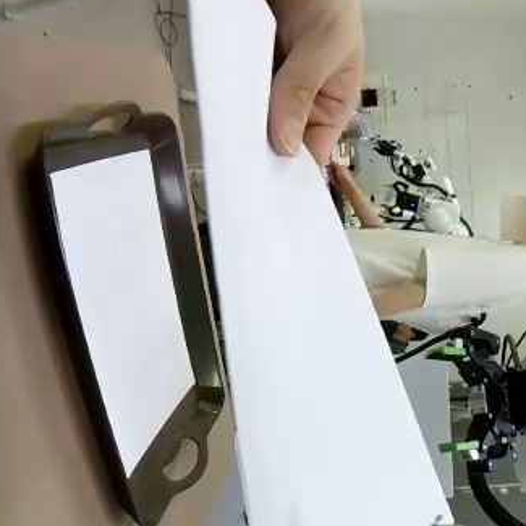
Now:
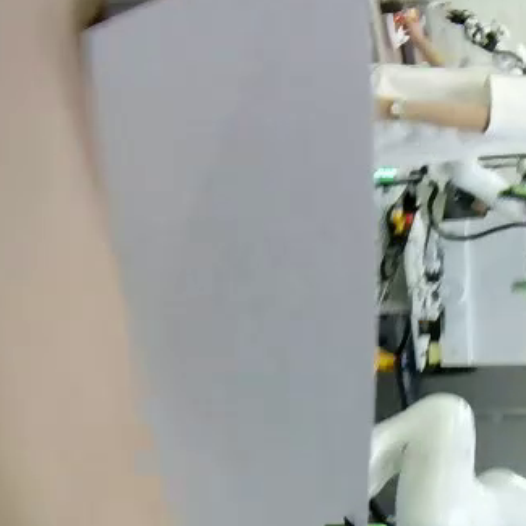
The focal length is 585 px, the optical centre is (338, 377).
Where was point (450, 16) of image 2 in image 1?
[378, 148]
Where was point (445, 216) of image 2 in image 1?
hidden
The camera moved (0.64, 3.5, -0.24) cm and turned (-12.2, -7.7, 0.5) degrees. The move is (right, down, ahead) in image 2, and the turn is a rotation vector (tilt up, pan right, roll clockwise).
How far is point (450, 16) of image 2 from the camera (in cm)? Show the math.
Match in image 1: (378, 148)
Lens distortion: too large to triangulate
Depth ≈ 384.3 cm
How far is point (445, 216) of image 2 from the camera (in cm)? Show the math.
Match in image 1: hidden, so can't triangulate
Depth ≈ 241.9 cm
